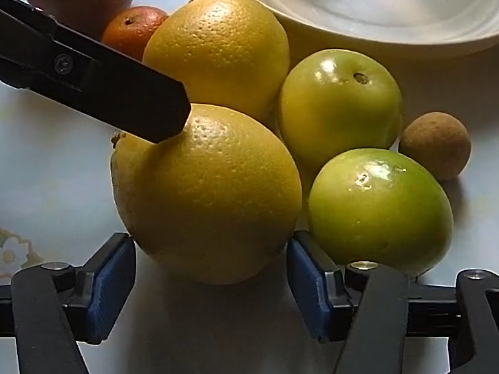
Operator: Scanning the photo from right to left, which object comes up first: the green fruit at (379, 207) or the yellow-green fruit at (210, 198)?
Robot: the green fruit
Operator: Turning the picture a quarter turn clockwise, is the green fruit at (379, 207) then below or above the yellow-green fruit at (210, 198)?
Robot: below
